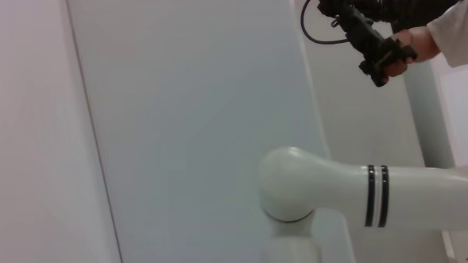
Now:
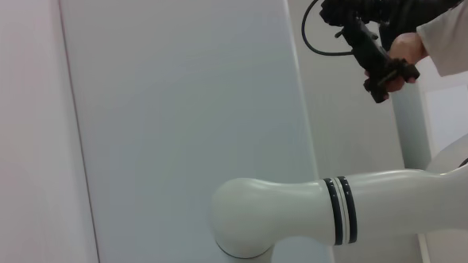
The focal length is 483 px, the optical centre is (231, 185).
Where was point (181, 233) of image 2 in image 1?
[201, 239]
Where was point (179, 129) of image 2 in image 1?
[193, 137]
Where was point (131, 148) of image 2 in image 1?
[148, 157]
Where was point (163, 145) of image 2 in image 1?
[179, 153]
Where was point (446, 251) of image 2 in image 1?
out of view
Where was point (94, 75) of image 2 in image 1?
[108, 89]
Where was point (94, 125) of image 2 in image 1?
[111, 137]
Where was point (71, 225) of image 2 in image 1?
[95, 237]
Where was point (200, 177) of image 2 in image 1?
[217, 183]
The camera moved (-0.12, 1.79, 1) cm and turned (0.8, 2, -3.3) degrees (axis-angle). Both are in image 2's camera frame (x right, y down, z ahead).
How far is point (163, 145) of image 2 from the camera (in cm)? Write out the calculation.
In image 1: (179, 153)
Lens distortion: small
With the camera's turn undone = (179, 153) rotated by (-0.8, -2, 3.3) degrees = (164, 156)
Parallax in y = 156 - 145 = 11 px
Pixels from centre = 156 - 185 = -29 px
Depth = (focal length · move down - pixels from centre · move ahead) / parallax = (483 · 1.79 - (-29) · 1) / 11 = (864.57 - (-29)) / 11 = 893.57 / 11 = 81.2 cm
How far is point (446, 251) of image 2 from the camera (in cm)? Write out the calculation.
In image 1: out of view, so can't triangulate
Depth by eye ≈ 171.7 cm
